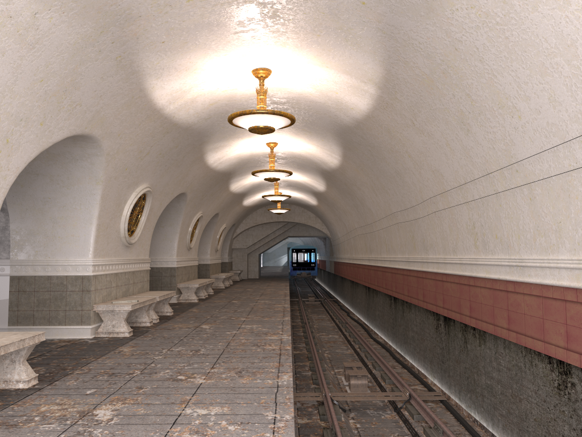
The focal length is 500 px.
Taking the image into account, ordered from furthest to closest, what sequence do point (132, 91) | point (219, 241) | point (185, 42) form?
point (219, 241)
point (132, 91)
point (185, 42)

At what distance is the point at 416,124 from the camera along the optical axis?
6.97m

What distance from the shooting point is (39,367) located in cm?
576

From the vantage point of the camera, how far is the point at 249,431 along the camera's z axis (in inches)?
143

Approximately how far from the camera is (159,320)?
396 inches

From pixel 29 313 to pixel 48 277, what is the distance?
0.63m

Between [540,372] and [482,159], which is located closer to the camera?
[540,372]

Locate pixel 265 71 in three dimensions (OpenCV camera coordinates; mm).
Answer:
(-372, -2153, 7415)

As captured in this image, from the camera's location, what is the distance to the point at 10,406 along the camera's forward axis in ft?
14.0

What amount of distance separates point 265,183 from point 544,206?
1447cm

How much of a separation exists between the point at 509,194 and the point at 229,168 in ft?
31.3

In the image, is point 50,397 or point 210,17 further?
point 210,17

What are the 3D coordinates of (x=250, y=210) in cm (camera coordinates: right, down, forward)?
(-203, -38, 2523)

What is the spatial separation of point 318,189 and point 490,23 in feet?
45.8

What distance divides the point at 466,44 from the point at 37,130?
4.49 metres

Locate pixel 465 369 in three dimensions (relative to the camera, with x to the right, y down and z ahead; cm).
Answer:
(256, 220, 738)

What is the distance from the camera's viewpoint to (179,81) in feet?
23.5

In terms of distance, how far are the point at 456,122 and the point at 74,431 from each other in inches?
195

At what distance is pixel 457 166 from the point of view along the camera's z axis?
6572mm

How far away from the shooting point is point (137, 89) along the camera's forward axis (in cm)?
664

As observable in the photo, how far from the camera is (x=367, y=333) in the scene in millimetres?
14654

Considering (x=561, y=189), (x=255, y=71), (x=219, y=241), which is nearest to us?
(x=561, y=189)
